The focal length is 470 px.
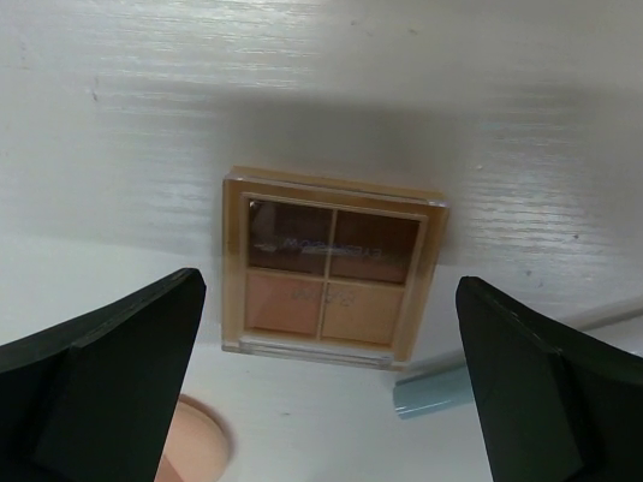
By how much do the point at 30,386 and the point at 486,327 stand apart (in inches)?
3.78

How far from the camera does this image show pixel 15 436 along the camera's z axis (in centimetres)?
7.2

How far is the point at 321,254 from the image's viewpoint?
0.15 m

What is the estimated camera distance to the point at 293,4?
0.12 metres

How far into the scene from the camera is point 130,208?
0.15 meters

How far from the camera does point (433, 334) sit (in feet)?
0.57

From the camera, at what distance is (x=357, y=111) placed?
0.440 ft

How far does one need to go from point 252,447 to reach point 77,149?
14.2 centimetres

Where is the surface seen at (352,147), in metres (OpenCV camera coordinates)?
(0.009, -0.028, 0.140)

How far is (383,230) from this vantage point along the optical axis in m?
0.15

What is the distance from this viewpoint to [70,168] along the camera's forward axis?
0.15 metres

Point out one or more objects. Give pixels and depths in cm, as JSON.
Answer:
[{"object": "pale blue pencil", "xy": [442, 388], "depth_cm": 17.8}, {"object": "tan four-pan palette", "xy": [329, 267], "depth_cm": 15.6}, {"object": "peach puff", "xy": [189, 448], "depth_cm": 20.1}]

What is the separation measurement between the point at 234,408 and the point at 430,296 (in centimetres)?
9.5

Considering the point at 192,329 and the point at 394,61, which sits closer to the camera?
the point at 394,61

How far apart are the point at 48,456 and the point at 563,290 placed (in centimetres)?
15.2

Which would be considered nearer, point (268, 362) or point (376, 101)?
point (376, 101)

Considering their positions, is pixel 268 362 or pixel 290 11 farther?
pixel 268 362

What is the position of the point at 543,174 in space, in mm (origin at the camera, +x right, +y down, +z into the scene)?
(68, -20, 139)
